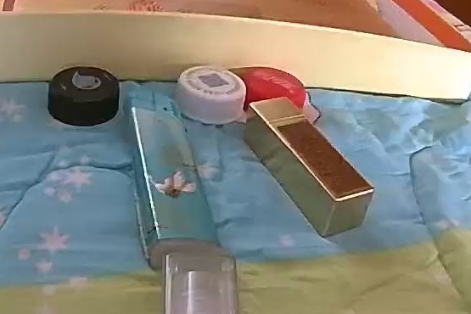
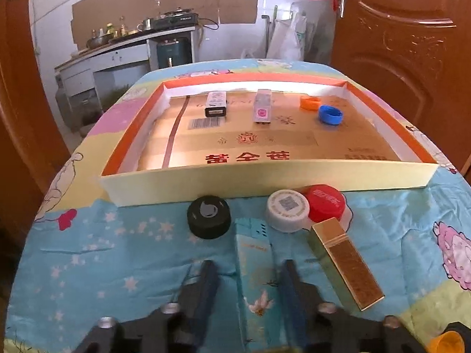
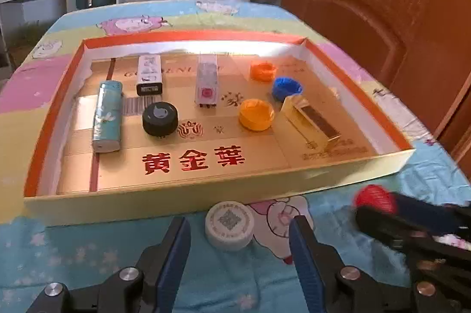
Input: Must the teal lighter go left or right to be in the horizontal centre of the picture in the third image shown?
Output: Right.
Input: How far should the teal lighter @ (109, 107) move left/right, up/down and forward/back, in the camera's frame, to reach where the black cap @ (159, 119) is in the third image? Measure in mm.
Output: 46 mm right; 11 mm down; 1 mm forward.
